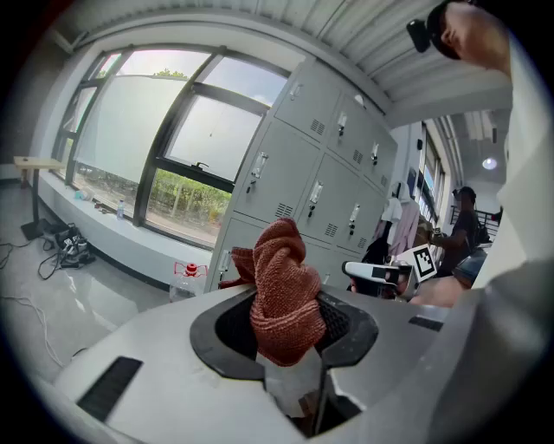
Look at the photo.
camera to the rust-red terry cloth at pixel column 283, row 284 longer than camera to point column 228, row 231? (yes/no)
no
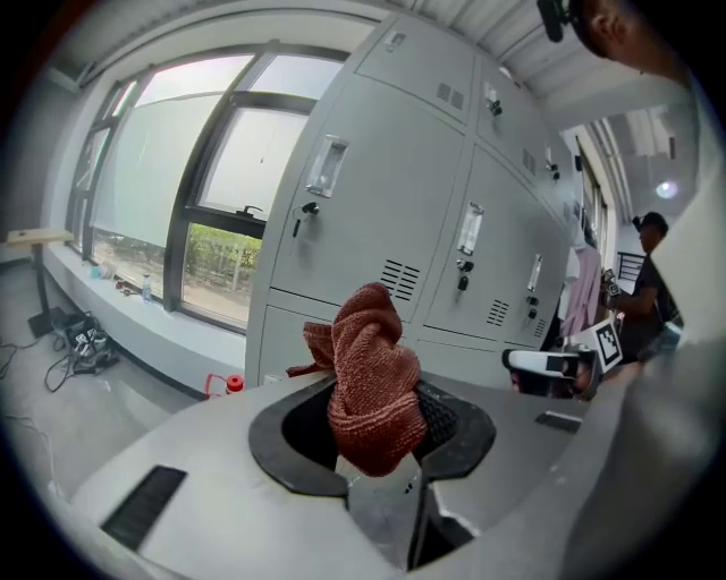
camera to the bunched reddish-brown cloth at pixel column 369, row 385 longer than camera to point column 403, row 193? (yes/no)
no
